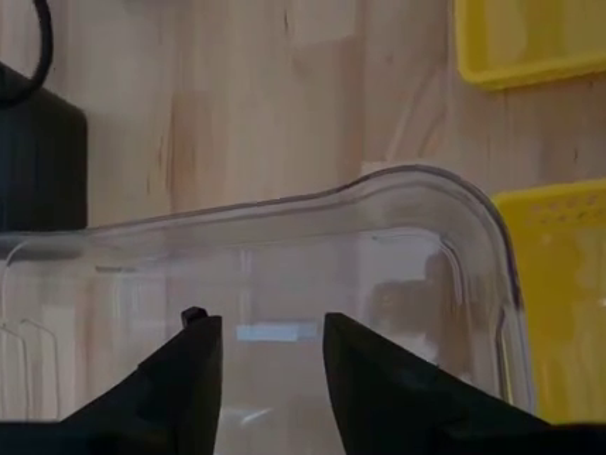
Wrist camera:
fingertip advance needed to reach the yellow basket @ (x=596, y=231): 0.133 metres
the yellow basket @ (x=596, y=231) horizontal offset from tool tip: 0.178 metres to the right
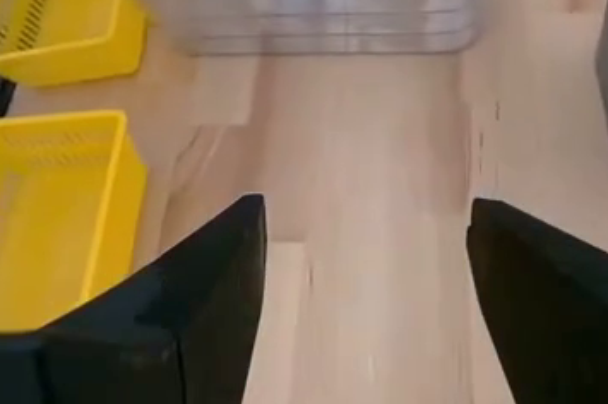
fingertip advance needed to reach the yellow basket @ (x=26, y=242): 0.206 metres
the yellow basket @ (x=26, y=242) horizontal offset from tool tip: 0.200 metres to the left
